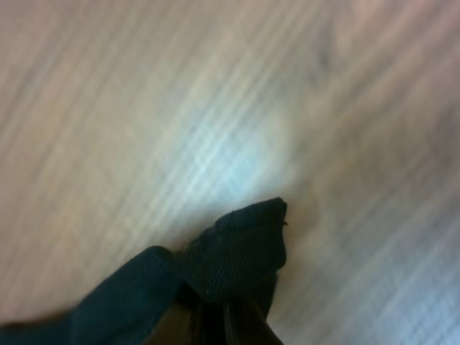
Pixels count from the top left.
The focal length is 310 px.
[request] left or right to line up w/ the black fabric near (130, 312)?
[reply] left
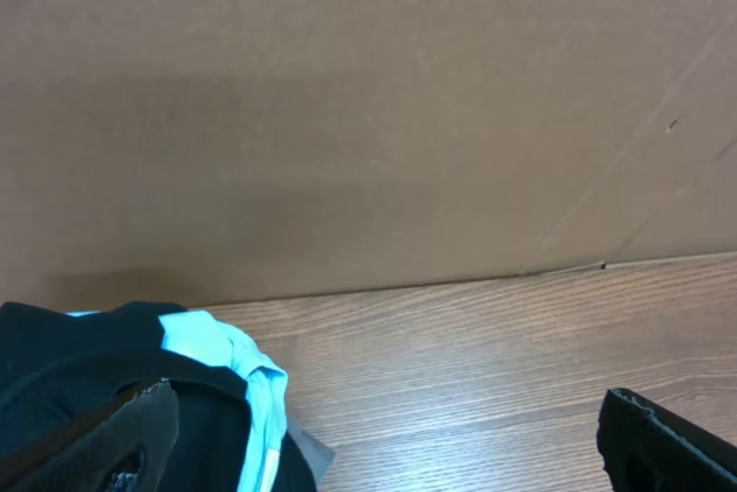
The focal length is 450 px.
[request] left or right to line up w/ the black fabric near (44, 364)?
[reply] left
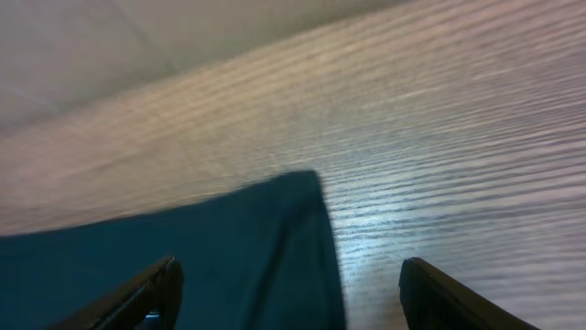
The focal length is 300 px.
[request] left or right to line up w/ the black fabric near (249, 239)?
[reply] left
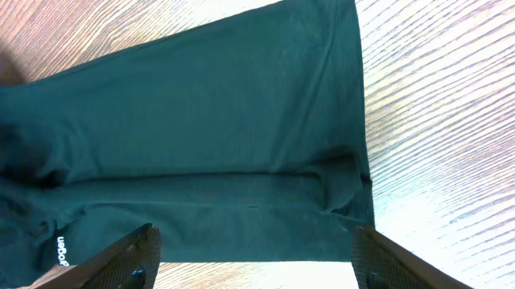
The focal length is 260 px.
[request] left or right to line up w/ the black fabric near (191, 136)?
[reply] left
